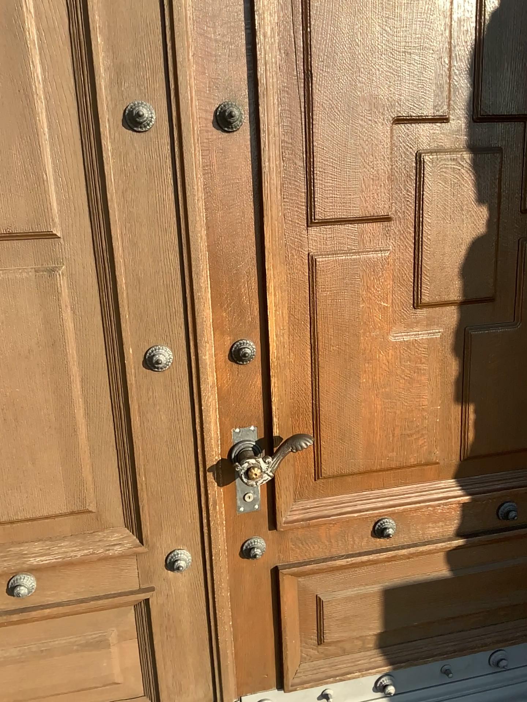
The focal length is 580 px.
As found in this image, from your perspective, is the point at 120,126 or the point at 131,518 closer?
the point at 120,126

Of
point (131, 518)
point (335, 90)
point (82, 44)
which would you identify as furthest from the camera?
point (131, 518)

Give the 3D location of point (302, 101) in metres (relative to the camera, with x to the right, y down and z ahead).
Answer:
(0.09, -0.53, 1.29)

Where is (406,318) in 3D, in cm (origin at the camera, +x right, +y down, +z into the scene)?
(36, -6, 146)

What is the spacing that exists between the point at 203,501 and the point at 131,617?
0.37 m

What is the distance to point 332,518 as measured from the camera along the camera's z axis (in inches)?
60.3

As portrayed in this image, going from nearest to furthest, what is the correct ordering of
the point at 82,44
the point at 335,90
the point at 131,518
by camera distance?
the point at 82,44 < the point at 335,90 < the point at 131,518

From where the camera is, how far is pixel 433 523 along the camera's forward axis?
161cm

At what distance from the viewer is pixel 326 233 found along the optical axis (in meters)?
1.37

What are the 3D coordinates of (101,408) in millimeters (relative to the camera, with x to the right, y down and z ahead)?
(-374, 152, 1359)

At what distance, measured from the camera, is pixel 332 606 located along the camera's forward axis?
5.30ft

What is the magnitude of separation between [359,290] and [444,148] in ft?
1.27

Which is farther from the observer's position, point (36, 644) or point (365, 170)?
point (36, 644)

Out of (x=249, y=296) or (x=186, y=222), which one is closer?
(x=186, y=222)

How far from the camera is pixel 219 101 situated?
1.24m

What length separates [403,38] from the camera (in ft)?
4.27

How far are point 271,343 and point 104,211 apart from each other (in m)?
0.48

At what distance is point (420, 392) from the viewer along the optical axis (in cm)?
151

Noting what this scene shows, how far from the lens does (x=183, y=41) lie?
1.17 meters

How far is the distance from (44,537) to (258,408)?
59 cm

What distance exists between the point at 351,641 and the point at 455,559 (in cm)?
38

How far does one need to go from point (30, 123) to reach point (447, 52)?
3.07 feet

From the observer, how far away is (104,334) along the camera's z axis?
4.31ft
